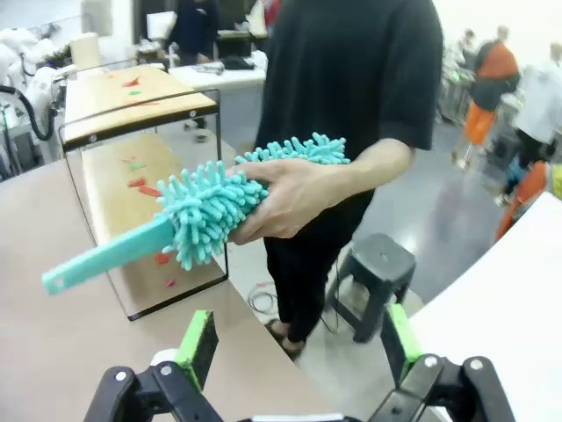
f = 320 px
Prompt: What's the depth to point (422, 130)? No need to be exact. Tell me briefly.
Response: 48 cm or so.

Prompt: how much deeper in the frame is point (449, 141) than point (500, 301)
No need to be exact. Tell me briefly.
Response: Close to 251 cm.

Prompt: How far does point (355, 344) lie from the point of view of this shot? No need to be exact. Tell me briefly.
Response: Approximately 139 cm.

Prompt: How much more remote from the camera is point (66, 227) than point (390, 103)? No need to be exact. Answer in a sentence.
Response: It's 26 cm deeper.

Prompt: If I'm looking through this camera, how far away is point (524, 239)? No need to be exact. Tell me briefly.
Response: About 65 cm from the camera.

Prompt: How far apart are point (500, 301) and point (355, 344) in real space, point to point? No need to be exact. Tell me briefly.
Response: 96 cm

